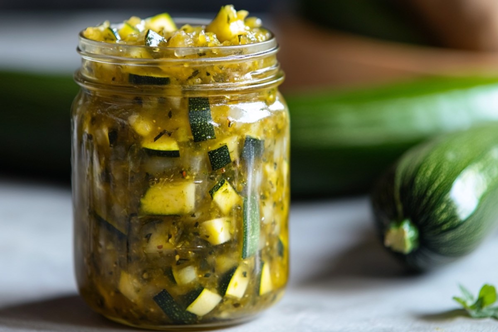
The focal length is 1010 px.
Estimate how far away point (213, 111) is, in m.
0.360
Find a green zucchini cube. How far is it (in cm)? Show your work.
Location: (201, 119)
Edge pixels: (196, 97), (204, 140)
Apparent size = √((204 - 196)² + (140 - 97)²) = 44 px
True size ≈ 1.6 cm
Distance = focal length × true size / apparent size = 1010 × 1.6 / 44 = 36.7 cm
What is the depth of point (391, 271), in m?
0.455
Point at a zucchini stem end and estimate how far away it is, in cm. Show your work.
Location: (401, 237)
Edge pixels: (384, 242), (418, 232)
Apparent size = √((418 - 384)² + (242 - 232)²) = 35 px
True size ≈ 1.5 cm
Distance = focal length × true size / apparent size = 1010 × 1.5 / 35 = 43.3 cm
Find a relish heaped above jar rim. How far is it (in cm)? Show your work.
Location: (181, 54)
Edge pixels: (81, 54), (275, 54)
Apparent size = 275 - 81 = 194 px
True size ≈ 6.9 cm
Distance = focal length × true size / apparent size = 1010 × 6.9 / 194 = 35.9 cm
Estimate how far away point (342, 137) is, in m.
0.561
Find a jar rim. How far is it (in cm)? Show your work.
Location: (174, 52)
Edge pixels: (76, 49), (277, 47)
Apparent size = √((277 - 76)² + (49 - 47)²) = 201 px
True size ≈ 7.1 cm
Distance = focal length × true size / apparent size = 1010 × 7.1 / 201 = 35.7 cm
